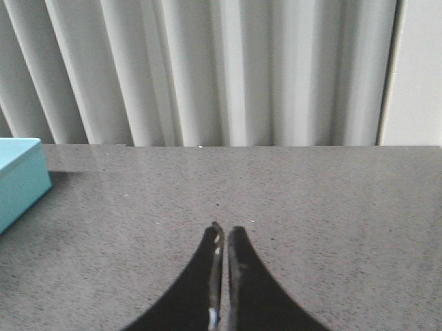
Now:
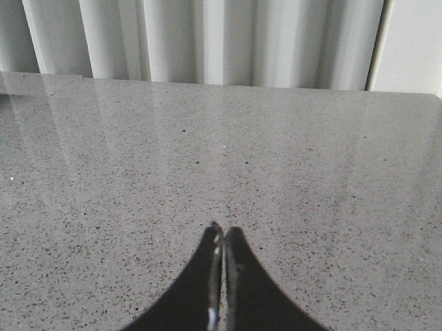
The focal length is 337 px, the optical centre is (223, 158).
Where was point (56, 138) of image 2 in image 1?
[115, 219]
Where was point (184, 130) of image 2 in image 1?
[218, 203]
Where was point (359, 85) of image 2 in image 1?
[370, 140]
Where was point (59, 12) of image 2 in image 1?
[103, 96]
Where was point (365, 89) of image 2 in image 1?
[376, 143]
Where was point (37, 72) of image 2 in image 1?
[87, 143]
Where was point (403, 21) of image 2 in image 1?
[405, 86]
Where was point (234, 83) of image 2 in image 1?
[256, 143]
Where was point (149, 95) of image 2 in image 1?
[184, 163]
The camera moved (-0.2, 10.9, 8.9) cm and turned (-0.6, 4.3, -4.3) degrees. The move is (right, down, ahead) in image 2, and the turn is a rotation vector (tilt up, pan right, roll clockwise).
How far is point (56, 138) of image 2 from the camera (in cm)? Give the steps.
Same point in image 1: (115, 219)
Lens distortion: small
Corrected for the turn = (115, 219) rotated by (0.6, -4.3, 4.3) degrees = (82, 208)
Parallax in y = 208 - 138 = 70 px
Pixels from centre = 208 - 158 = 50 px
Depth = (focal length * move down - pixels from centre * move ahead) / parallax = (337 * 10.9 - 50 * 8.9) / 70 = (3673.3 - 445) / 70 = 3228.3 / 70 = 46.1 cm
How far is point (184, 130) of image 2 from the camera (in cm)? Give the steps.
Same point in image 1: (218, 203)
Lens distortion: small
Corrected for the turn = (218, 203) rotated by (0.6, -4.3, 4.3) degrees = (189, 198)
Parallax in y = 198 - 130 = 68 px
Pixels from centre = 198 - 158 = 40 px
Depth = (focal length * move down - pixels from centre * move ahead) / parallax = (337 * 10.9 - 40 * 8.9) / 68 = (3673.3 - 356) / 68 = 3317.3 / 68 = 48.8 cm
